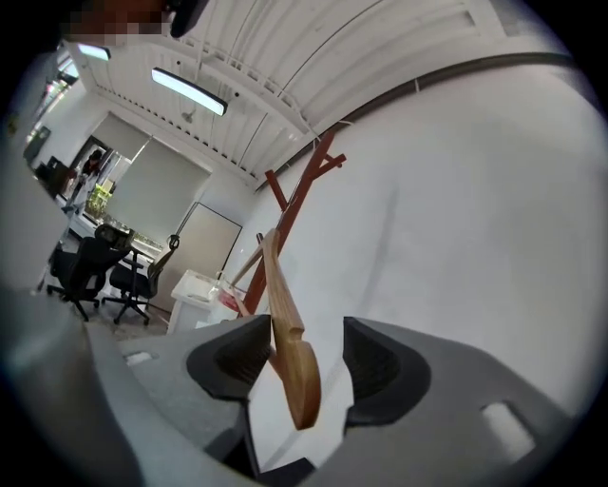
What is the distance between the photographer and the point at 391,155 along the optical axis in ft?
1.673

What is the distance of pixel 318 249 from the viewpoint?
59.6cm

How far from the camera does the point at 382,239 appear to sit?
0.390 m

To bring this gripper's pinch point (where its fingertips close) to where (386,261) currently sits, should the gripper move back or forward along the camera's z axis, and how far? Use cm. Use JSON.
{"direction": "forward", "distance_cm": 24.3}

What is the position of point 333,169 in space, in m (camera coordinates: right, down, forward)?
(0.192, -0.478, 0.866)

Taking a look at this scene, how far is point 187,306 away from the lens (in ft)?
2.992

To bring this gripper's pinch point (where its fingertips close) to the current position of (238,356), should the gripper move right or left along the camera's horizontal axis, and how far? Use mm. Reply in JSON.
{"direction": "left", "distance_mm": 29}

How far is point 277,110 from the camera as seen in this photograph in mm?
1220

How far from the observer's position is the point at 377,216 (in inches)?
17.31

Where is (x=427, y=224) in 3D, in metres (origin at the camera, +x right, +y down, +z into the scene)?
(0.313, -0.048, 0.299)

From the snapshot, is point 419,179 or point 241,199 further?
point 241,199

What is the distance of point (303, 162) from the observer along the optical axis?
61.58 inches

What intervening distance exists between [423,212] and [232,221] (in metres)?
2.828

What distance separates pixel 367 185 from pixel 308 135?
51.73 inches

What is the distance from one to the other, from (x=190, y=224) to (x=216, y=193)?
898 millimetres

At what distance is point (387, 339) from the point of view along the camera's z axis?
6.3 cm

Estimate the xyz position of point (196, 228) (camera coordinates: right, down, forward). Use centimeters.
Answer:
(-180.0, -23.2, 203.4)

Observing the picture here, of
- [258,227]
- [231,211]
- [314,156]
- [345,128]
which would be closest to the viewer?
[314,156]

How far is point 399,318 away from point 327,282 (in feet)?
0.830

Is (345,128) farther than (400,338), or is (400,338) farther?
(345,128)

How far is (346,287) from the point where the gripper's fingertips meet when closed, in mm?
340

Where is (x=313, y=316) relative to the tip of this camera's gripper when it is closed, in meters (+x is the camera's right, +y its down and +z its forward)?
(0.038, 0.191, 0.336)

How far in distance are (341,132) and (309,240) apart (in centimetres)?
118.6

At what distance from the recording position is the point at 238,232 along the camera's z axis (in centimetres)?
248.5

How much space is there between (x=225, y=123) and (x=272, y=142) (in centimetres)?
84.6

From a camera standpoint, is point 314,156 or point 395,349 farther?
point 314,156

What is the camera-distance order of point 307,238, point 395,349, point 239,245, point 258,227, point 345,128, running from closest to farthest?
1. point 395,349
2. point 307,238
3. point 345,128
4. point 258,227
5. point 239,245
